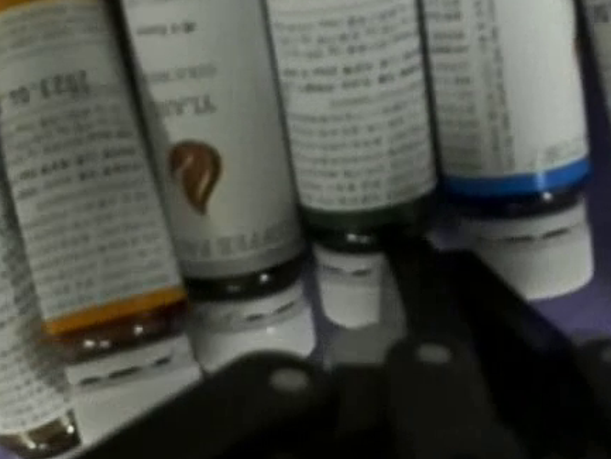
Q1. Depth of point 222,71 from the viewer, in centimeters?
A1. 16.4 cm

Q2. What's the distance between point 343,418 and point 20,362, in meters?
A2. 0.081 m

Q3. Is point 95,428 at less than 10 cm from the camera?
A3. no

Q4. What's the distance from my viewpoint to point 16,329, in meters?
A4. 0.181 m

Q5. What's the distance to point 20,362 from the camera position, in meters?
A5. 0.183 m

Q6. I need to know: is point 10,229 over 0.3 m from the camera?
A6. no

